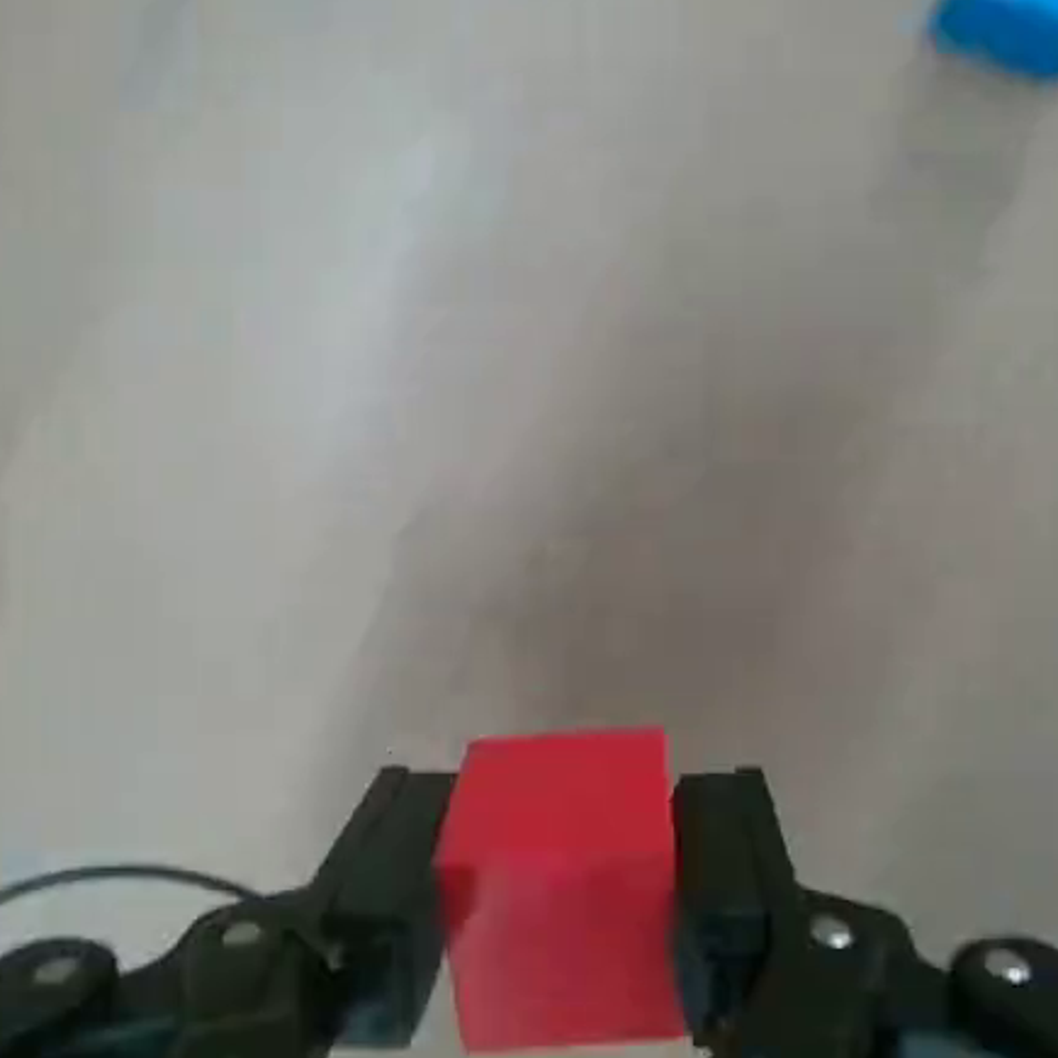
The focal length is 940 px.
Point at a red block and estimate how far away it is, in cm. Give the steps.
Pixel: (558, 835)
Endpoints: (443, 897), (671, 883)
Apparent span = √((671 - 443)² + (897 - 883)²) = 228 px
Physical span ≈ 2.9 cm
Depth = focal length × physical span / apparent span = 940 × 2.9 / 228 = 12.0 cm
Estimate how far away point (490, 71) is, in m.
0.218
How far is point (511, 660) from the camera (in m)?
0.246
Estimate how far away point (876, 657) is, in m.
0.255
